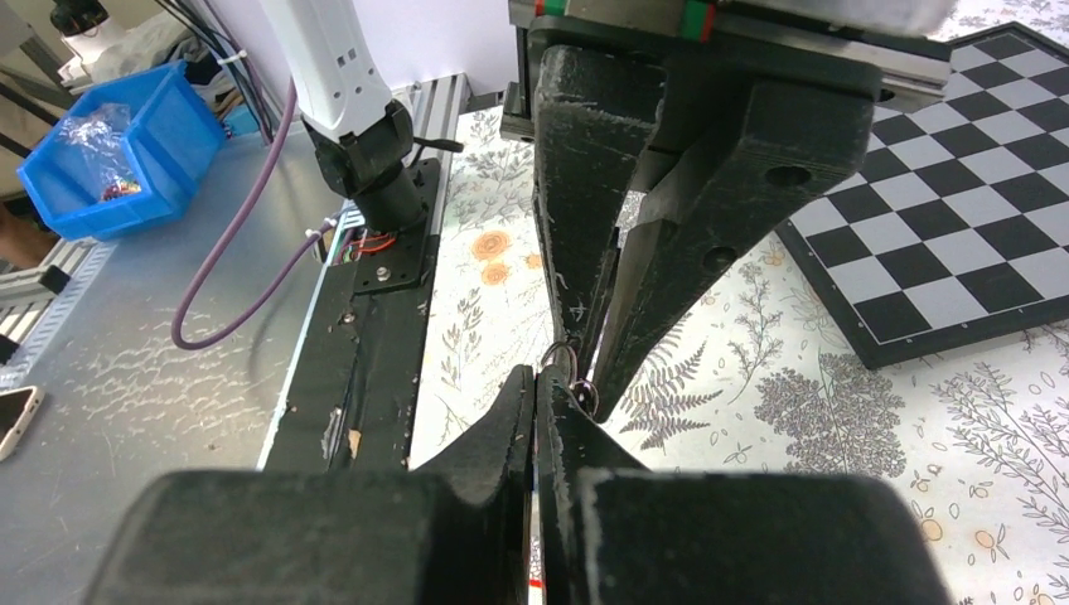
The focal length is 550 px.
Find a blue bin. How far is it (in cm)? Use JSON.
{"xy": [172, 138], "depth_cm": 70.8}
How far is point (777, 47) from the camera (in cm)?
9.1
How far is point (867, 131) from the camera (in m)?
0.09
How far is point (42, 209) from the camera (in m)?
0.66
